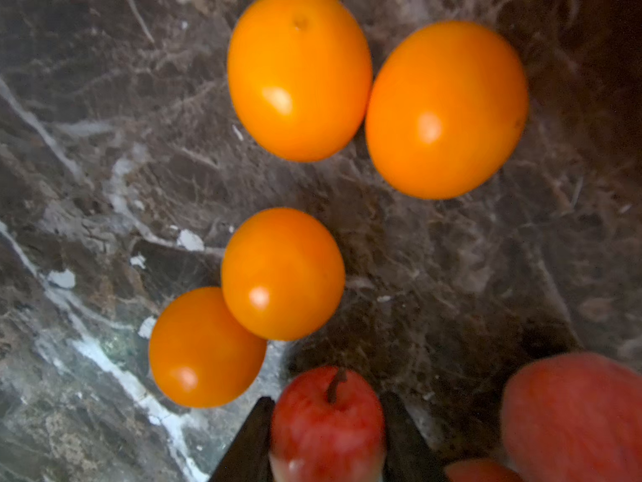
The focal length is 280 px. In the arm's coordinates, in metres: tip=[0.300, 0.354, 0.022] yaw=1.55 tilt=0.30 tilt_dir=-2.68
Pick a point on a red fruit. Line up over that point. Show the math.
Red fruit: at (326, 431)
Spot straight below the gripper: (329, 411)
Offset right in the image: about 0.003 m
Offset up in the image: about 0.011 m, ignoring height (the point only appears below the landing spot because of the viewpoint)
Image right, in the arm's axes = (cos(yaw), sin(yaw)) = (cos(1.55), sin(1.55)) = (0.021, 1.000)
Image up, in the arm's axes = (-sin(yaw), cos(yaw)) = (-1.000, 0.021)
Move = offset right * image right + offset up * image up = 0.003 * (0.021, 1.000) + 0.011 * (-1.000, 0.021) = (-0.011, 0.003) m
Goal = tip + move = (0.300, 0.354) + (-0.011, 0.003) = (0.289, 0.357) m
Distance to move = sqrt((-0.011)^2 + 0.003^2) = 0.011 m
Already lined up (within 0.02 m)? 0.011 < 0.02, so yes
